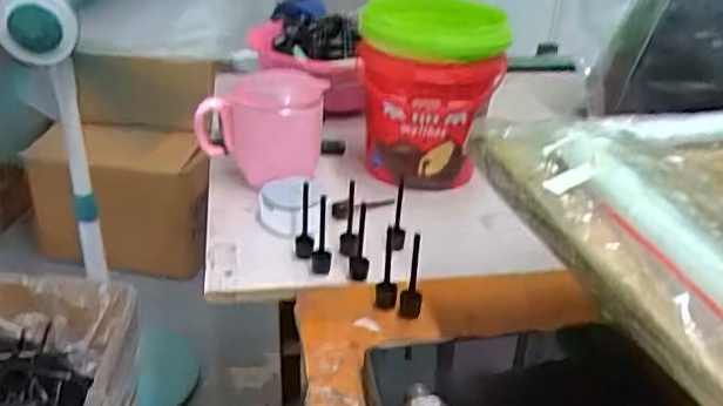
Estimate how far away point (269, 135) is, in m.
0.561
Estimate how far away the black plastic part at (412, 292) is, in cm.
44.0
